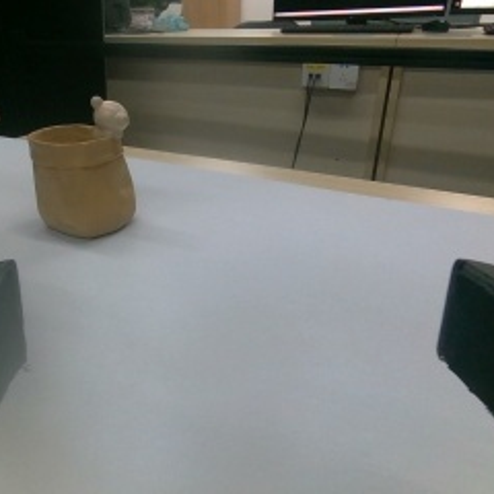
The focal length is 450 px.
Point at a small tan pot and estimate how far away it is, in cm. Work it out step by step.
Location: (87, 200)
Opposite edges: (35, 187), (128, 173)
Span in pixels = sqrt((128 - 35)**2 + (187 - 173)**2) = 94 px
True span ~ 7.7 cm
Distance from the camera = focal length * true span / span in pixels = 450 * 7.7 / 94 = 36.9 cm
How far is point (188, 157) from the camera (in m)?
0.621
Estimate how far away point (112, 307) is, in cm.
28.3
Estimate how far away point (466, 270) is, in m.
0.084
